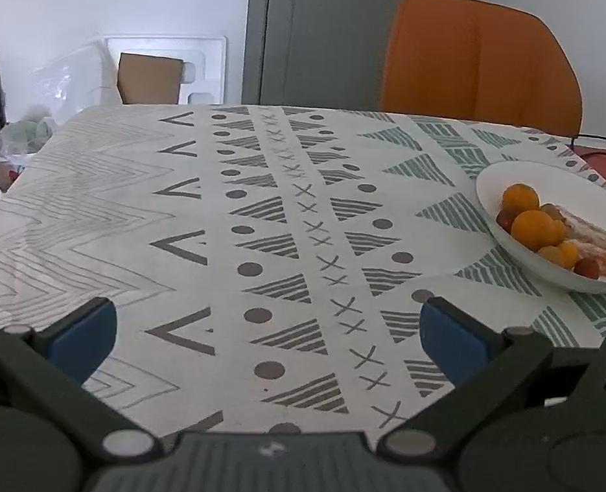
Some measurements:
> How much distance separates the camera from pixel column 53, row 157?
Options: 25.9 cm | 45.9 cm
45.9 cm
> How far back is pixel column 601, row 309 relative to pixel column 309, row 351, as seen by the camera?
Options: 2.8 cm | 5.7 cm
5.7 cm
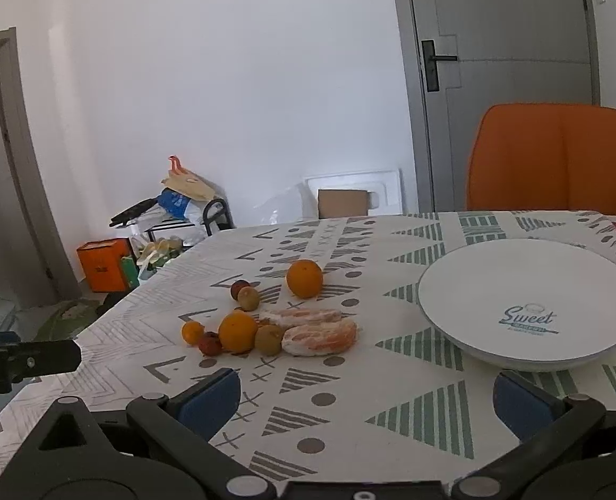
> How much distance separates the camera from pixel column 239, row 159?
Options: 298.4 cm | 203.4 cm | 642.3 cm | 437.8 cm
203.4 cm
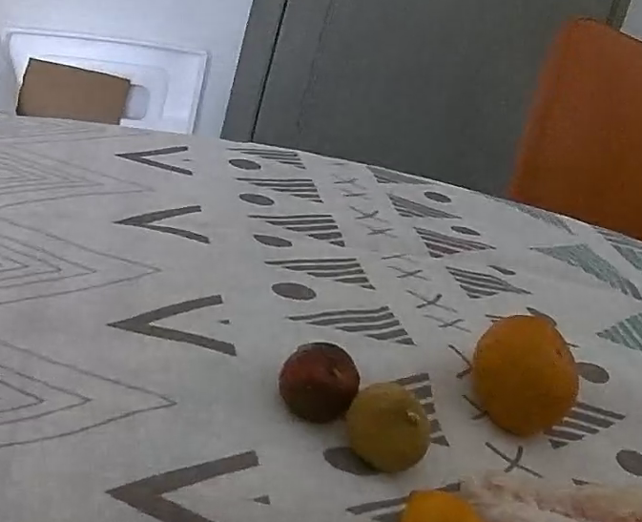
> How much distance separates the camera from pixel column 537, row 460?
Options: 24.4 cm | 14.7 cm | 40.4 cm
24.4 cm
